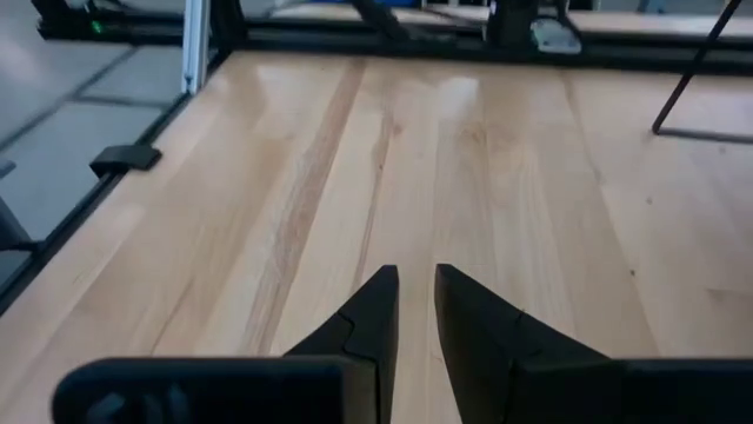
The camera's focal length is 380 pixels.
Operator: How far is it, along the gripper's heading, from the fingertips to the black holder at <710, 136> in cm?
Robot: 27.2
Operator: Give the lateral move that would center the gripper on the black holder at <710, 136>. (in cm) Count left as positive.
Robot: -31.2
